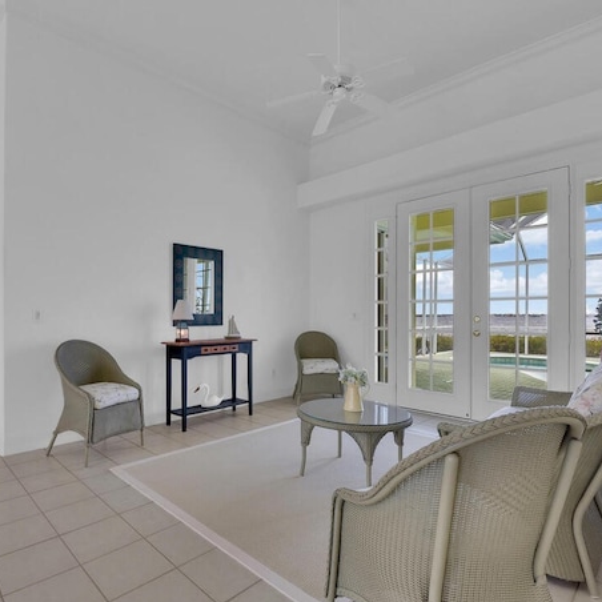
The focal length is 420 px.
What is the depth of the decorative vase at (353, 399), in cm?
292.6
